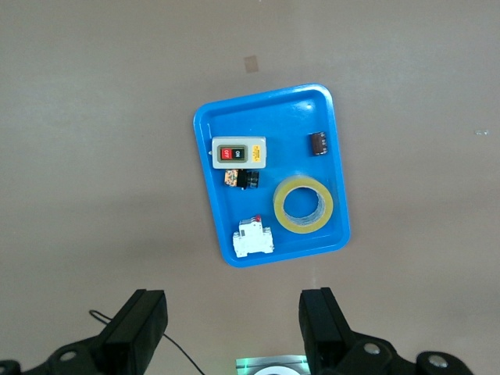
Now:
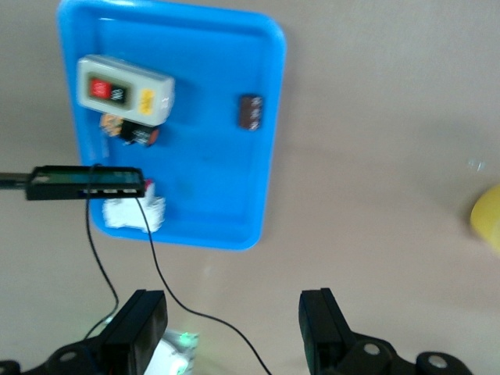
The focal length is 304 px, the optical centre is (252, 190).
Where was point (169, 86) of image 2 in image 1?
[264, 142]
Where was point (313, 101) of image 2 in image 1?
[356, 125]
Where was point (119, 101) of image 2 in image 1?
[239, 158]
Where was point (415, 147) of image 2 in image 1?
[435, 133]
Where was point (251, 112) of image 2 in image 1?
[321, 140]
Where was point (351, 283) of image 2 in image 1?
[434, 257]
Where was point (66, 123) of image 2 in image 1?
[196, 191]
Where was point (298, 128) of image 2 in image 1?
[352, 145]
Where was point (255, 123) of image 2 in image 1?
[325, 148]
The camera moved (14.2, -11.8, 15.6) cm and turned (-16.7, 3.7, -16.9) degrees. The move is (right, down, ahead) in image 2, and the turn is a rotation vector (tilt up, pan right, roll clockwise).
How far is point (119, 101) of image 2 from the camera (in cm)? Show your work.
In image 1: (239, 158)
Lens distortion: small
With the camera's turn undone = (239, 158) rotated by (16.7, -3.7, 16.9) degrees = (242, 58)
Disparity in x = 242 - 119 = 123 px
Pixels from centre = 242 - 252 = -10 px
Depth = (focal length · move right - pixels from centre · move ahead) / disparity = (304 · 14.2 - (-10) · 15.6) / 123 = (4316.8 - (-156)) / 123 = 4472.8 / 123 = 36.4 cm
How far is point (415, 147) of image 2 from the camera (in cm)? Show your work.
In image 1: (435, 133)
Lens distortion: small
With the camera's turn undone = (435, 133) rotated by (16.7, -3.7, 16.9) degrees = (444, 97)
Disparity in y = 97 - 147 = -50 px
Pixels from centre = 97 - 190 = -93 px
Depth = (focal length · move down - pixels from centre · move ahead) / disparity = (304 · (-11.8) - (-93) · 15.6) / (-50) = (-3587.2 - (-1450.8)) / (-50) = -2136.4 / (-50) = 42.7 cm
